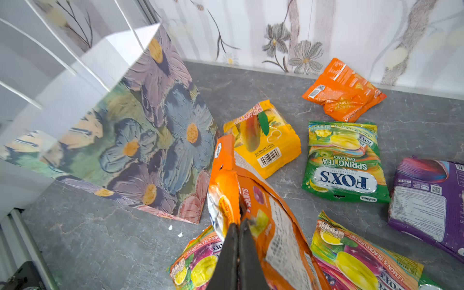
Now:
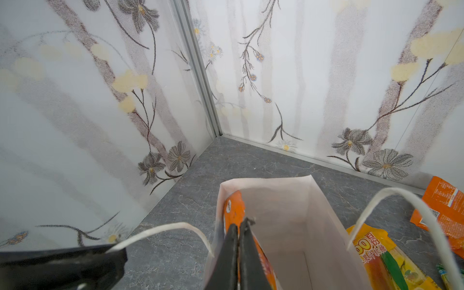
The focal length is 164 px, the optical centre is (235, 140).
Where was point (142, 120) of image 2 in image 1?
[79, 36]
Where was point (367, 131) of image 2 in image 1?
[283, 24]
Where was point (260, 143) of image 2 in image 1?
[210, 62]
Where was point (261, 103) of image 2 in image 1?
[197, 12]
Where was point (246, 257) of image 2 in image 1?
on the gripper
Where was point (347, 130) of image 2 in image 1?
[269, 26]
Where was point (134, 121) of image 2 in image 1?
[70, 36]
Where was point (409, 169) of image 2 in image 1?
[322, 59]
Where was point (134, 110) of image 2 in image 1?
[66, 24]
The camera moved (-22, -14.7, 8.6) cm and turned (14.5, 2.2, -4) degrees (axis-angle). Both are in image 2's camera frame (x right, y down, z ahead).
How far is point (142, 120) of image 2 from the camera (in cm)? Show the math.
In image 1: (79, 36)
Lens distortion: small, but non-square pixels can throw off triangulation
Depth by eye ≈ 46.2 cm
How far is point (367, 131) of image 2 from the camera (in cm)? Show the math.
In image 1: (283, 24)
Lens distortion: small, but non-square pixels can throw off triangulation
Depth by eye ≈ 43.8 cm
